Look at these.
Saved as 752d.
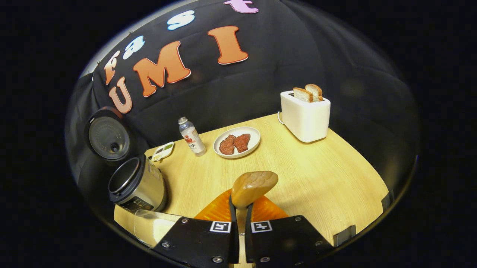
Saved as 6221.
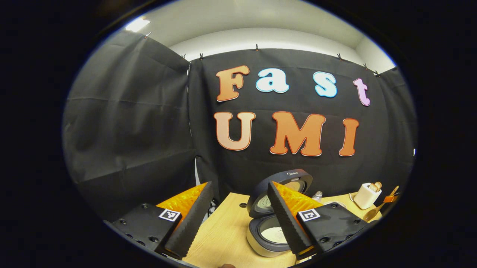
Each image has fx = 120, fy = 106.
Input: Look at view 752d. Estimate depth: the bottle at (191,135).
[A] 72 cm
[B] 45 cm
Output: B
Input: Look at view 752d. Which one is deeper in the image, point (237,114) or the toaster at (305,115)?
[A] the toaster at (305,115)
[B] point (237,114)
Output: B
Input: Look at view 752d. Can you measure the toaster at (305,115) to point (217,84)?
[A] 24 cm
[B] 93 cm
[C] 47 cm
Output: C
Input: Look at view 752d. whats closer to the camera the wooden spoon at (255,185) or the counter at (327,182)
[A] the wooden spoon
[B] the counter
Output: A
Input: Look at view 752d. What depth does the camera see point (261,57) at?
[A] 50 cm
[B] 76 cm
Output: A
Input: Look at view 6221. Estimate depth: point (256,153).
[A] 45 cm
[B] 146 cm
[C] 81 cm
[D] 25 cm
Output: C
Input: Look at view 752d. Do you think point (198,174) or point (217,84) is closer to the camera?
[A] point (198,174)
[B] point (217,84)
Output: A
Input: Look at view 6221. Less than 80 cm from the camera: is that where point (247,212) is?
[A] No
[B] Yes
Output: B
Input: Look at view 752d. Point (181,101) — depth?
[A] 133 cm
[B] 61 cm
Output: B
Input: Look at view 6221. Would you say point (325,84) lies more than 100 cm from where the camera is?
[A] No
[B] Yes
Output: A
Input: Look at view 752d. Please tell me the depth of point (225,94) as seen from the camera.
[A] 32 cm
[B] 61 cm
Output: B
